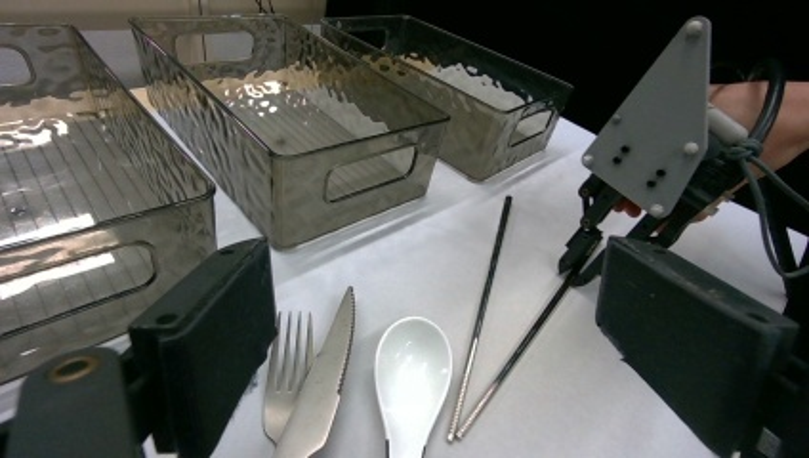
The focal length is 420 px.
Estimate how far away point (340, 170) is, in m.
0.371
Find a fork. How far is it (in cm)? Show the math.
Pixel: (287, 367)
Edges: (268, 373), (301, 379)
Apparent size = √((301 − 268)² + (379 − 373)²) = 34 px
Physical size ≈ 1.8 cm
Depth = focal length × physical size ÷ apparent size = 420 × 1.8 ÷ 34 = 22.2 cm
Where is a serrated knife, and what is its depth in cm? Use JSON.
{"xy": [304, 436], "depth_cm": 19.3}
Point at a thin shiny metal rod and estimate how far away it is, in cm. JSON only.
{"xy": [506, 205], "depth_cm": 37.7}
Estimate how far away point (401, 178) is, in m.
0.329
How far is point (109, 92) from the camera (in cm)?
29.9
